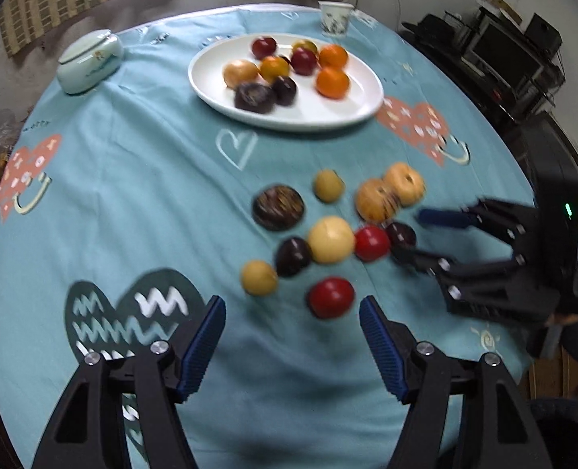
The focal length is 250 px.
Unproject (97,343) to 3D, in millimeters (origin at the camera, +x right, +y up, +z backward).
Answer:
(-155, -88, -141)

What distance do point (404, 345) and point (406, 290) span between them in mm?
135

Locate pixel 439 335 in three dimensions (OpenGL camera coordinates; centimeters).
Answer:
(13.7, -9.3, -18.2)

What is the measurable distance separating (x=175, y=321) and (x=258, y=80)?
0.919 feet

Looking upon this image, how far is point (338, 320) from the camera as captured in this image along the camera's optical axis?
18.1cm

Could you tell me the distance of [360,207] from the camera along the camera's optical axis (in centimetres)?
20.7

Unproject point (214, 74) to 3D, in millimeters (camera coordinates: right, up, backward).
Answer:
(-101, 217, -273)

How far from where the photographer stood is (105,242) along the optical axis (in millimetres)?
176

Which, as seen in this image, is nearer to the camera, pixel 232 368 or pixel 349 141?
pixel 232 368

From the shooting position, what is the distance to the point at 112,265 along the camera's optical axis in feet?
0.554

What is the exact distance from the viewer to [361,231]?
19.4cm

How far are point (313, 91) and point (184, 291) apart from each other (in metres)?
0.279

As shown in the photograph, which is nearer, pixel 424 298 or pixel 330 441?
pixel 330 441

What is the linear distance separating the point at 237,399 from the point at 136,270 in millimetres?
127

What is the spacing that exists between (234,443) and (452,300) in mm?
180

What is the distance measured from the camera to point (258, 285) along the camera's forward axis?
6.65 inches

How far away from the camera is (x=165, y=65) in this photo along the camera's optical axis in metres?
0.292

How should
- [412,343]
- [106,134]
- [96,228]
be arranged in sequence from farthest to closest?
[106,134]
[96,228]
[412,343]

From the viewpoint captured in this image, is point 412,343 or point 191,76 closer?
point 412,343

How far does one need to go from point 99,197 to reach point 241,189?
148 mm

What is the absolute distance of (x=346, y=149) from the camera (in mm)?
251

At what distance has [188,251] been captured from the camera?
18.6 cm

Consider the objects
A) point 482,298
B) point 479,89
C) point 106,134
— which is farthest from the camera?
point 479,89
